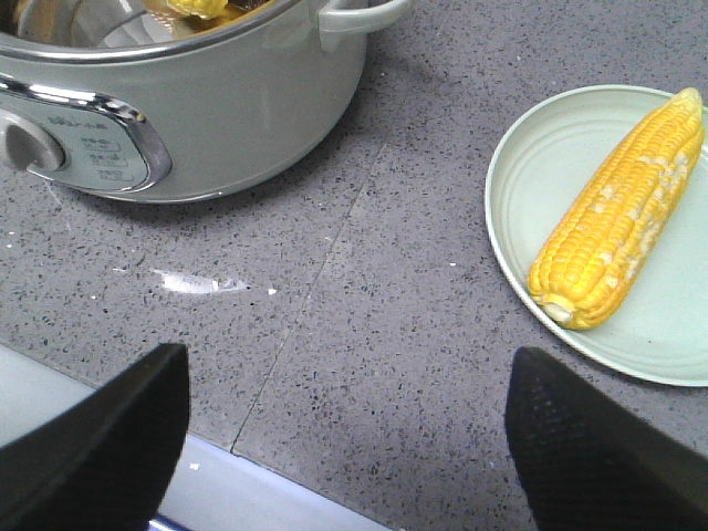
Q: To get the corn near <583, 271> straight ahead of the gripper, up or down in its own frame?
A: down
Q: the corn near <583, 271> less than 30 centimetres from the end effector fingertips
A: yes
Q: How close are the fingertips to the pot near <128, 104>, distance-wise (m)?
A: around 0.187 metres
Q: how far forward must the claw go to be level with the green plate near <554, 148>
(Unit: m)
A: around 0.258 metres
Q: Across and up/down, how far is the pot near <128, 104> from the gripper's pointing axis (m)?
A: left by 0.101 metres / up by 0.044 metres
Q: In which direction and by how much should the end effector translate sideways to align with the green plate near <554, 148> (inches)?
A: right by 5.2 inches
